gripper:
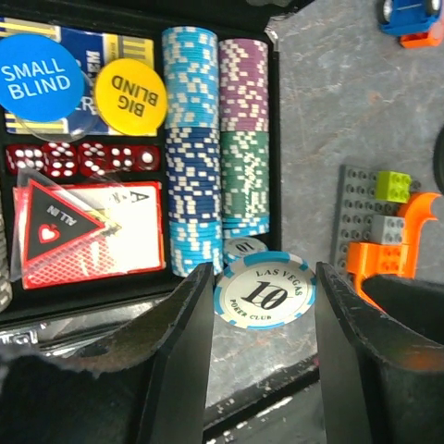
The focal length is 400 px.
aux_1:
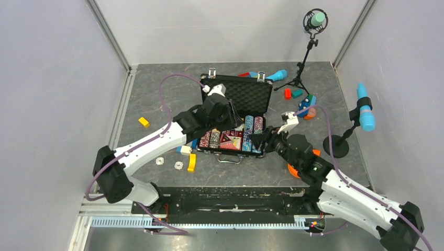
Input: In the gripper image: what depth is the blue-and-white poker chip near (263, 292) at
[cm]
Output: 14.7 cm
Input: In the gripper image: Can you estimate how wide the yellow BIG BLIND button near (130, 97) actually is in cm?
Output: 4.8 cm
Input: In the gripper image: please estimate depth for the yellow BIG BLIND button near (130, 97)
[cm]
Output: 26.4 cm
